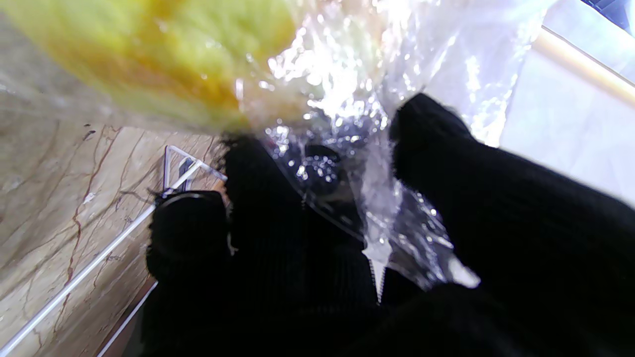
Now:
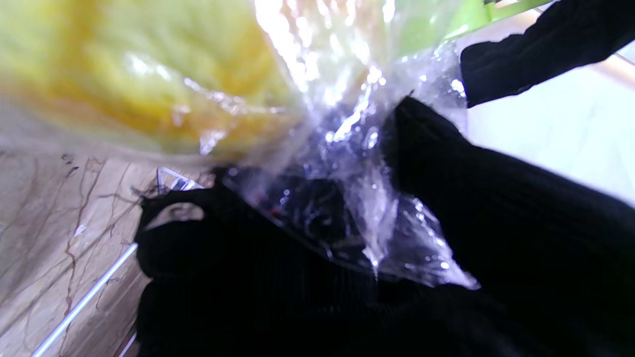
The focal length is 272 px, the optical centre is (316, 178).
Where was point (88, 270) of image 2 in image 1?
[91, 243]
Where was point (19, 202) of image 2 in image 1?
[37, 158]
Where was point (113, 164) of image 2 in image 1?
[126, 135]
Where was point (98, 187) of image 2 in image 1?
[110, 155]
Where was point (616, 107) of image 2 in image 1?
[610, 122]
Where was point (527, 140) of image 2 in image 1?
[523, 148]
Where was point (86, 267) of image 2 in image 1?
[89, 239]
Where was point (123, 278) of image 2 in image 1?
[122, 257]
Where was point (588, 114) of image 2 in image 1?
[583, 127]
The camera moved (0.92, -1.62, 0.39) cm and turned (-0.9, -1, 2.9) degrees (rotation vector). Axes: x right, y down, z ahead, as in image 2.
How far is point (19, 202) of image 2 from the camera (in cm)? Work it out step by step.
Match in image 1: (37, 158)
Lens distortion: too large to triangulate
Depth by eye ≈ 12.4 cm
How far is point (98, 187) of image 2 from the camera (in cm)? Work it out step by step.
Match in image 1: (110, 155)
Lens distortion: small
Corrected for the turn = (110, 155) rotated by (0.9, 1, -2.9) degrees = (116, 161)
Shift in y = 161 - 187 = -26 px
Pixels from centre = 161 - 178 = -17 px
Depth = (focal length * move down - pixels from centre * move ahead) / shift = (272 * (-1.62) - (-17) * 0.39) / (-26) = (-440.64 - (-6.63)) / (-26) = -434.01 / (-26) = 16.7 cm
